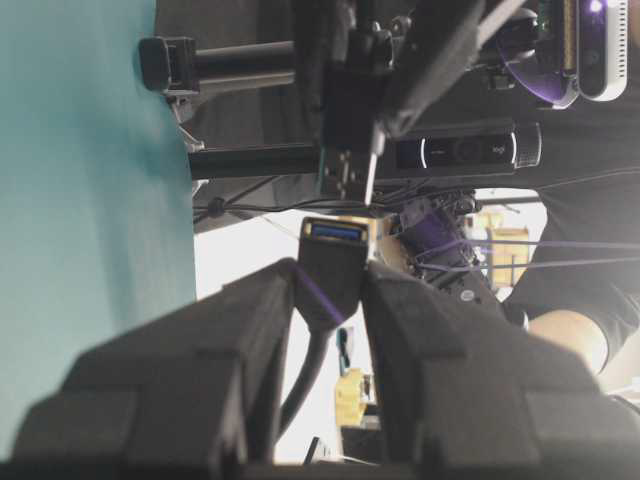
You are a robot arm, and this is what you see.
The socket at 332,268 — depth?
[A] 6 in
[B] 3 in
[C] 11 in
A
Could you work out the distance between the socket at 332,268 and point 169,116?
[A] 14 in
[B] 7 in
A
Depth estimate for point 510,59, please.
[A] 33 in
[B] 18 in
B
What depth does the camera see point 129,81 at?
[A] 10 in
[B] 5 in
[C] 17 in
C
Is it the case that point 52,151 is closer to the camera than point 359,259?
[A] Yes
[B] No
B
